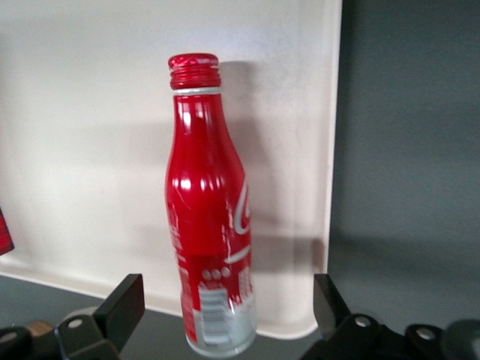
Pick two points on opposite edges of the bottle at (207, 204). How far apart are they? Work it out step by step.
Actual size ≈ 4.9 cm
Endpoints: (166, 210), (247, 200)
Apparent size = √((247 - 166)² + (210 - 200)²) = 82 px
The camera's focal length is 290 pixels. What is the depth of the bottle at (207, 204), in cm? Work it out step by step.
Depth = focal length · actual size / apparent size = 290 · 4.9 / 82 = 17.3 cm
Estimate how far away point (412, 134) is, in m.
0.172
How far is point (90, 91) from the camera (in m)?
0.229
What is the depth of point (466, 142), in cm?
16.5
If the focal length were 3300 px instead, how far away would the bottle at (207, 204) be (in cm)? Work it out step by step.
Depth = focal length · actual size / apparent size = 3300 · 4.9 / 82 = 197.2 cm
